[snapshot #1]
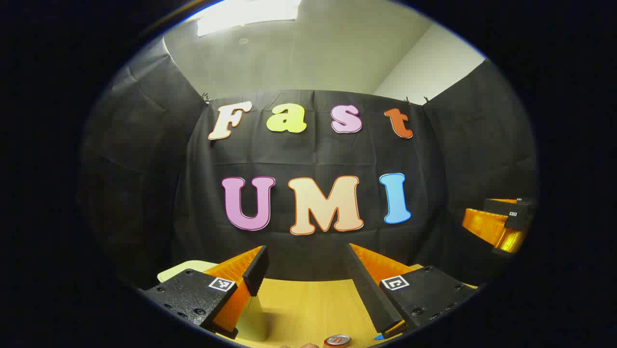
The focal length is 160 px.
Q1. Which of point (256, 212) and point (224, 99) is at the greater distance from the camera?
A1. It would be point (224, 99).

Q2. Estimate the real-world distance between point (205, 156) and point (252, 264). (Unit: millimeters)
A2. Estimated: 869 mm.

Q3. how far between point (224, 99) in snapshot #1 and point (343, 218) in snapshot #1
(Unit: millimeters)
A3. Somewhere around 1155 mm.

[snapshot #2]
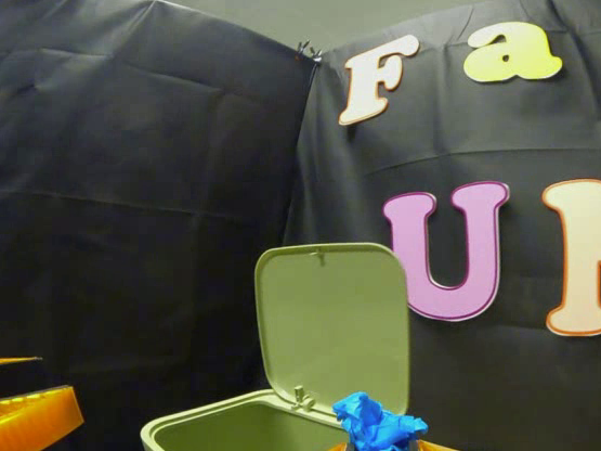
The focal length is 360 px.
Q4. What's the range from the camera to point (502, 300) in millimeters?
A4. Its depth is about 544 mm.

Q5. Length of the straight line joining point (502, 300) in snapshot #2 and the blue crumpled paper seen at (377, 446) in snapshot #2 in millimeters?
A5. Estimated: 555 mm.

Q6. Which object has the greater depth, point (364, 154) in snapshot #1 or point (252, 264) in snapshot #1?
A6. Point (364, 154) in snapshot #1 is further.

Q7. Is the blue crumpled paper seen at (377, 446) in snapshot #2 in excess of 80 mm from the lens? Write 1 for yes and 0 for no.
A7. 1

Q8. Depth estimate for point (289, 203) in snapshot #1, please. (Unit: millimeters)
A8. I'd say 688 mm.

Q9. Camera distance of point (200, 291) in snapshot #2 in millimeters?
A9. Estimated at 844 mm.

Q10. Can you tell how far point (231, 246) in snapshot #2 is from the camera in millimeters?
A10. About 911 mm.

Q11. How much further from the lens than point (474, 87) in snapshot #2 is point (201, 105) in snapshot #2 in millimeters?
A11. Roughly 201 mm.

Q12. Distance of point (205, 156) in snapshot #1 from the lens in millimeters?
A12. 749 mm from the camera.

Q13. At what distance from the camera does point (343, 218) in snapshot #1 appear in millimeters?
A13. 670 mm.

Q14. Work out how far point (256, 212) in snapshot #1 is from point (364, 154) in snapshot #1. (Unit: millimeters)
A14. That's roughly 626 mm.

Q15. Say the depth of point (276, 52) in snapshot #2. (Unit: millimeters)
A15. Looks like 1052 mm.

